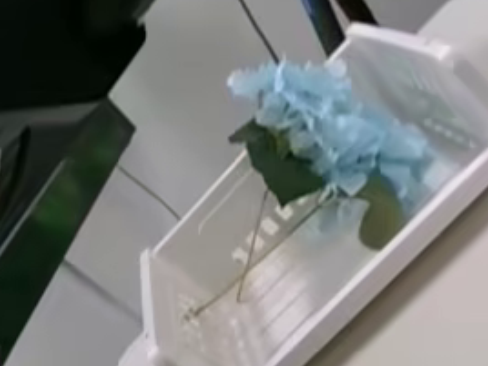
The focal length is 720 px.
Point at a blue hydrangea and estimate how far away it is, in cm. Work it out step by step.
Pixel: (323, 115)
Edge pixels: (267, 65), (417, 198)
Size in pixels = sqrt((417 - 267)**2 + (198 - 65)**2) = 200 px
Real size ~ 18.9 cm
Distance from the camera = focal length * real size / size in pixels = 720 * 18.9 / 200 = 68.0 cm
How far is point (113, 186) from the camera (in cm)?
243.7
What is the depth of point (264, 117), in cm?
67.3
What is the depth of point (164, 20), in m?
2.260
